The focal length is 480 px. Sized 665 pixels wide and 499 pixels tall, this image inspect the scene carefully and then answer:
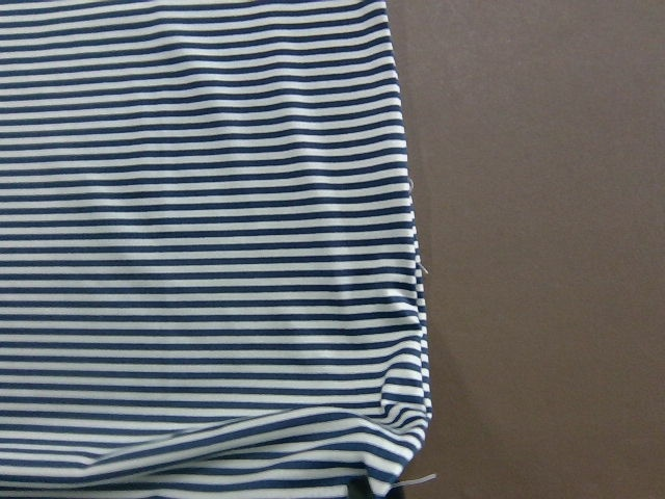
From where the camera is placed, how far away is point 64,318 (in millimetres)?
226

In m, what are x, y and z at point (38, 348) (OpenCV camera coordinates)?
(-0.139, 0.047, 0.225)

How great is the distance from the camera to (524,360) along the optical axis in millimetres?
206

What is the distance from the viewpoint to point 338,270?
0.217 meters

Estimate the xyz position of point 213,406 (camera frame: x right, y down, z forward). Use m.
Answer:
(-0.053, 0.071, 0.214)

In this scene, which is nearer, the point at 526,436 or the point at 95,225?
the point at 526,436

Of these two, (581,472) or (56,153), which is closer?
(581,472)

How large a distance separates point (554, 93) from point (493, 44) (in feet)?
0.118

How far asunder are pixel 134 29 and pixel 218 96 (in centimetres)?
6.0

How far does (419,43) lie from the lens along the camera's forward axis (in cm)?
22.7

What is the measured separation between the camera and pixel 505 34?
22.3 centimetres

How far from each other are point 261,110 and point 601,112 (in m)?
0.156

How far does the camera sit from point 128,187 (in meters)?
0.230

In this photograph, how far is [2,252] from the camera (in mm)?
233

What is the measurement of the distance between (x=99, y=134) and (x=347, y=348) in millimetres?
161

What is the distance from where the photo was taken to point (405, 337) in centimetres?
21.2

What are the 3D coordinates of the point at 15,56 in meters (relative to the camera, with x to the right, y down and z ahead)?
(-0.166, -0.100, 0.249)

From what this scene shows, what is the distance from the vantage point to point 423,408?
0.201 m

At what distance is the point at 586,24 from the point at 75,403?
29.3 centimetres

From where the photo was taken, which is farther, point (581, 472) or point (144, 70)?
point (144, 70)

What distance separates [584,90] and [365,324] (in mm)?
145
